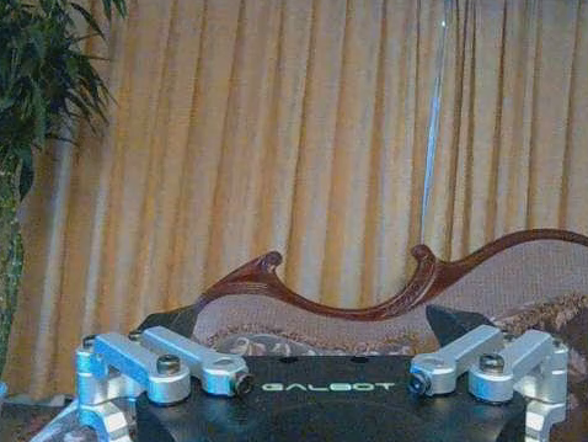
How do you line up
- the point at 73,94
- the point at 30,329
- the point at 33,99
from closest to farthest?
the point at 33,99
the point at 73,94
the point at 30,329

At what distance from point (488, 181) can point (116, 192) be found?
180.4 cm

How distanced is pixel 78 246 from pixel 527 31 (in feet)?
8.011

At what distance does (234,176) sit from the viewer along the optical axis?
2.300 metres

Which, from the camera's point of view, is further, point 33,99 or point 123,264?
point 123,264

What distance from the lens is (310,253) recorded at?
2.316 metres

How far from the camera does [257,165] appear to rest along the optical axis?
2.297m

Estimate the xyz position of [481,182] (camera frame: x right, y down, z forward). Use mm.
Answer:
(918, -188, 2370)

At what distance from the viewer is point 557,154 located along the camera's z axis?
94.17 inches

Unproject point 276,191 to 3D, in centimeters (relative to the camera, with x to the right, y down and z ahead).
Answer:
(-8.5, -14.1, 230.1)

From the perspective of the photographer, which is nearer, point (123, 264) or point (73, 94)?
point (73, 94)

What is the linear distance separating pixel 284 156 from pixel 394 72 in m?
0.677

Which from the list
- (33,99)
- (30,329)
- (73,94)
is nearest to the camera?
(33,99)

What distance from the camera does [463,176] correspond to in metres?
2.355

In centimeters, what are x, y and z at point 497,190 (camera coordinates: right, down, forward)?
(100.1, -15.2, 238.1)

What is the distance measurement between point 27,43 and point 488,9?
2.088m

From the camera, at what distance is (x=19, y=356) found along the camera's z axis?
88.31 inches

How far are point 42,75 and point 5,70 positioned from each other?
0.116 meters

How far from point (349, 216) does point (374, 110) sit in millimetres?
526

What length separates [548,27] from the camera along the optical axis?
2.395 metres

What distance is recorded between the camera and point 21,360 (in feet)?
7.381

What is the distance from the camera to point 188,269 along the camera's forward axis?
2.302 meters
